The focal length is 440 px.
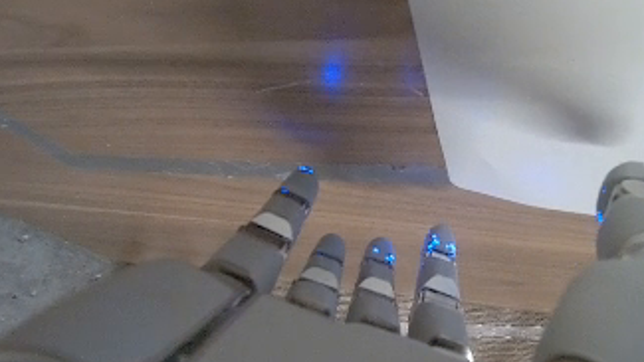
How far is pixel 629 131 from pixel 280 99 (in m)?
0.14

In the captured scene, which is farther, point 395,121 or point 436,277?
point 395,121

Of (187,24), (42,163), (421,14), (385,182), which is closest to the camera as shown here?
(421,14)

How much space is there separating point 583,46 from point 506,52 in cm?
2.4

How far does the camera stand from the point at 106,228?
0.49 meters

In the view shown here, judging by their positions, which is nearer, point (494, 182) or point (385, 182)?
point (494, 182)

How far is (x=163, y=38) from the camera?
19.0cm

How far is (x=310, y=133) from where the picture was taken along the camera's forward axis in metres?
0.22

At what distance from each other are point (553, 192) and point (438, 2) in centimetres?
11.7

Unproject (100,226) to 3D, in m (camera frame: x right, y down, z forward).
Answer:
(-0.207, 0.044, 0.485)

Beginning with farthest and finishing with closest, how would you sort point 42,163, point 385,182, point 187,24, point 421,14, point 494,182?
point 42,163
point 385,182
point 494,182
point 187,24
point 421,14

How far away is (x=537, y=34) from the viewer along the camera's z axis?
0.13 metres

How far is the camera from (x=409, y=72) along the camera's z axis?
0.529ft

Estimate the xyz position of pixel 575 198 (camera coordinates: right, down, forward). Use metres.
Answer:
(0.125, 0.008, 0.199)

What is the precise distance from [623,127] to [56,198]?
1.419 ft

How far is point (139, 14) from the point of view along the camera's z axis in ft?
0.60

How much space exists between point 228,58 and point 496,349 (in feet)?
1.18

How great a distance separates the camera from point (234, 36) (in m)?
0.17

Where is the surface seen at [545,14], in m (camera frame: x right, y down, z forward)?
(0.065, -0.045, 0.122)

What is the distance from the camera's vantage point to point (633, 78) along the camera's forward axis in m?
0.13

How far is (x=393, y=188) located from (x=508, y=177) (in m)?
0.07

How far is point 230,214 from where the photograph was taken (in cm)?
35.3

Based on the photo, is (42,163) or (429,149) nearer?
(429,149)
